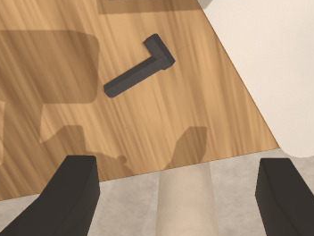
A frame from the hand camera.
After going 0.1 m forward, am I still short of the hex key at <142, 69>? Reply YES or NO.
NO.

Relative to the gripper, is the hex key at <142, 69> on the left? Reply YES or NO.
YES.

